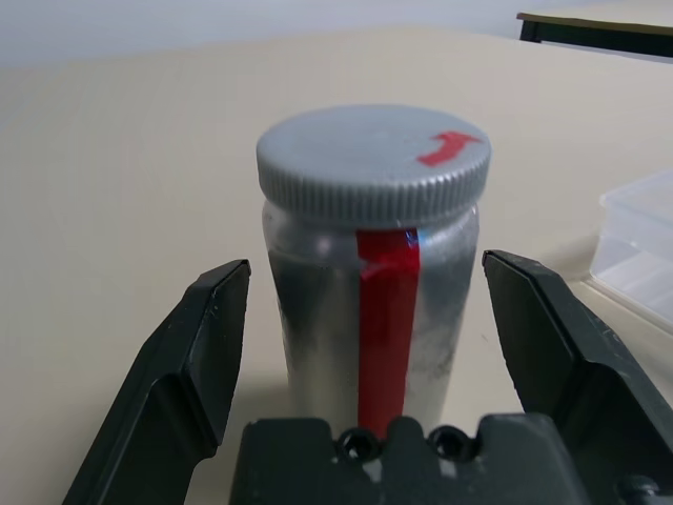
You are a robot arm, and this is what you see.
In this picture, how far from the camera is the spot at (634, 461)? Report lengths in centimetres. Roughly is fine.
~7 centimetres
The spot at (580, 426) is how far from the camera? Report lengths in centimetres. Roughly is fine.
~8 centimetres
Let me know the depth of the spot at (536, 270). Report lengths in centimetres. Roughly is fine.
~10 centimetres
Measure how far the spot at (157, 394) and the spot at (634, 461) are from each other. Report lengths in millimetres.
~82 millimetres
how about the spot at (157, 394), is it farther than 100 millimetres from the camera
No
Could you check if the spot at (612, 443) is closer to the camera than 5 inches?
Yes
